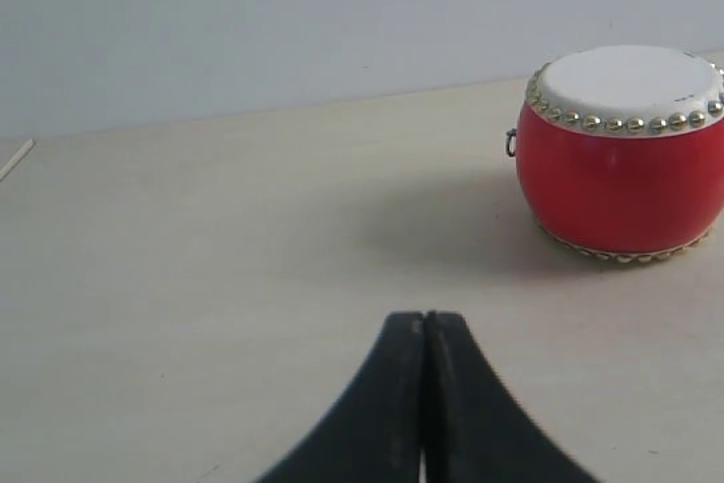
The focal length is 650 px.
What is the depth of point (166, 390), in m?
0.370
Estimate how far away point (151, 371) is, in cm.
38.3
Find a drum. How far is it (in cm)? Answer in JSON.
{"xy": [623, 142], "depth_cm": 36.6}
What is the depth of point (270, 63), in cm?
66.1
